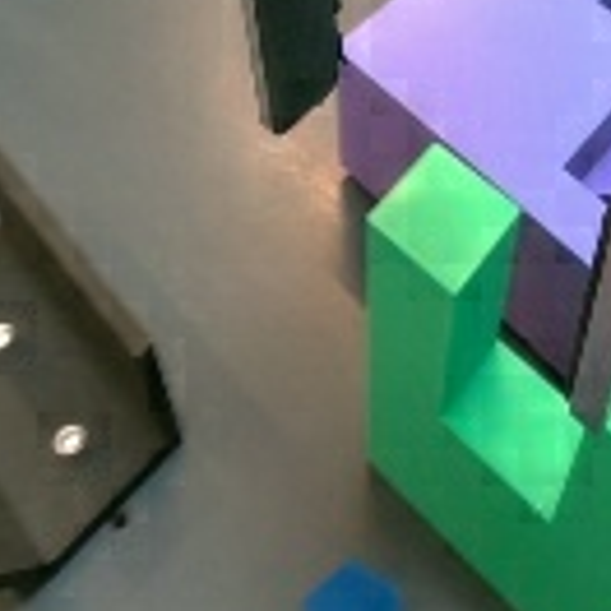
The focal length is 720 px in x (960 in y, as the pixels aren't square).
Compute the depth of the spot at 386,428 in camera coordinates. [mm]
~246 mm

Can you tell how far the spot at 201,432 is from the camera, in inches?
~11.2 in

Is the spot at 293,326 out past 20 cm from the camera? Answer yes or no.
yes

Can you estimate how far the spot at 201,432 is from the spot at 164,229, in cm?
~8.4 cm

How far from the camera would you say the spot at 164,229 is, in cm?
~33.5 cm

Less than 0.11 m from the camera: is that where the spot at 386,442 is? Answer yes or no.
no

